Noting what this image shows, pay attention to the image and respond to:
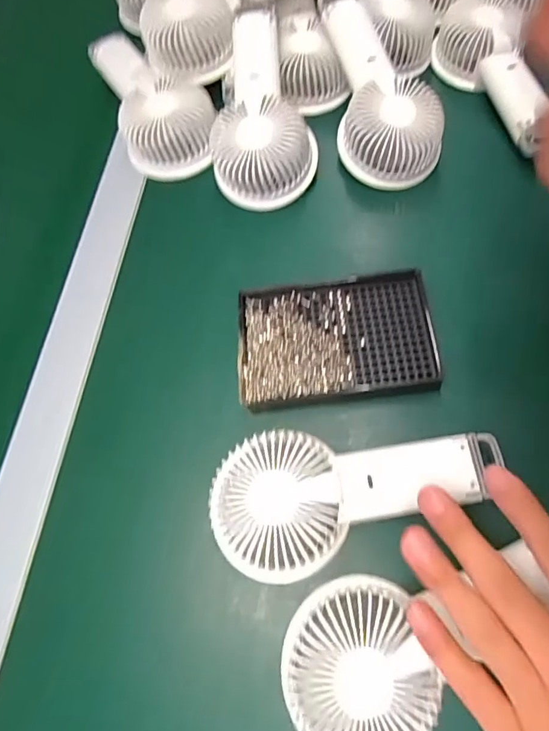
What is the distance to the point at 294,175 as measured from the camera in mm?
386

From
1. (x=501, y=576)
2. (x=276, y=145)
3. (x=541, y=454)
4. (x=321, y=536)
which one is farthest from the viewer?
(x=276, y=145)

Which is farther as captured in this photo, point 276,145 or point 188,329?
point 188,329

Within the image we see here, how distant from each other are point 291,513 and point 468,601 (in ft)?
0.351

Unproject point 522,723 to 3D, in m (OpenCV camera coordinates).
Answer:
(0.106, 0.152, 0.195)

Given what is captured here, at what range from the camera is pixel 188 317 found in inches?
21.56

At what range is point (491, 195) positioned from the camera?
1.325ft

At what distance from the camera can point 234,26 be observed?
40.7 centimetres

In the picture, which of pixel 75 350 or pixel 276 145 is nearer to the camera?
pixel 276 145

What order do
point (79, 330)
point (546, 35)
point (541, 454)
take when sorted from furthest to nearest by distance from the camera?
point (79, 330) > point (541, 454) > point (546, 35)

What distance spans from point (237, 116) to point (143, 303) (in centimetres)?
23.1

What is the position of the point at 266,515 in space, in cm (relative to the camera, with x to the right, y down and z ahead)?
(-0.3, 8.7, 28.1)

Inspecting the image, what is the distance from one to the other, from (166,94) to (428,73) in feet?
0.830

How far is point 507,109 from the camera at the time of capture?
0.408 m

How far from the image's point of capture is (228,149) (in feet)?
1.250

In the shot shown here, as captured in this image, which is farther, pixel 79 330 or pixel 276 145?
pixel 79 330

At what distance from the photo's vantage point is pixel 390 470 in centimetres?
28.7

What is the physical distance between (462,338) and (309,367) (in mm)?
150

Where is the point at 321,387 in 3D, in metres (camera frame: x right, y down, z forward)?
(0.034, 0.015, 0.326)

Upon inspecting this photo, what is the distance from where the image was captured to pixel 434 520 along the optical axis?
0.225 metres

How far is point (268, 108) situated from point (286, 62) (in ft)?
0.259

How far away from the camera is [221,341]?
56.4 cm

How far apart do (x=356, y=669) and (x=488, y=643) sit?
0.075 metres
